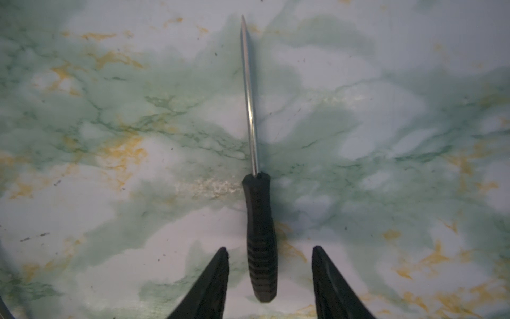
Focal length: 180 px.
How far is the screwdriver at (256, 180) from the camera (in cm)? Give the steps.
Actual size ~ 14.4 cm
Endpoints: (243, 16), (266, 302)
Apparent size = sqrt((266 - 243)**2 + (302 - 16)**2) = 287 px
Depth = focal length * actual size / apparent size = 180 * 14.4 / 287 = 9.0 cm
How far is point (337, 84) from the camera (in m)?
0.09
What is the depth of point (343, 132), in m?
0.09
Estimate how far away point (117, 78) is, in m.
0.10
